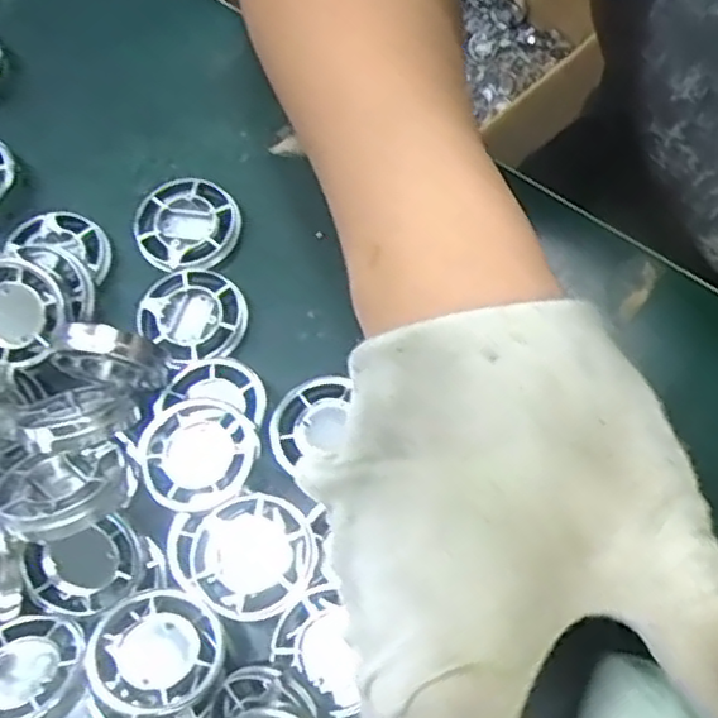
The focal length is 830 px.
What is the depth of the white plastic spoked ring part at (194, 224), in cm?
32.4
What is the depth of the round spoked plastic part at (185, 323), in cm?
30.9
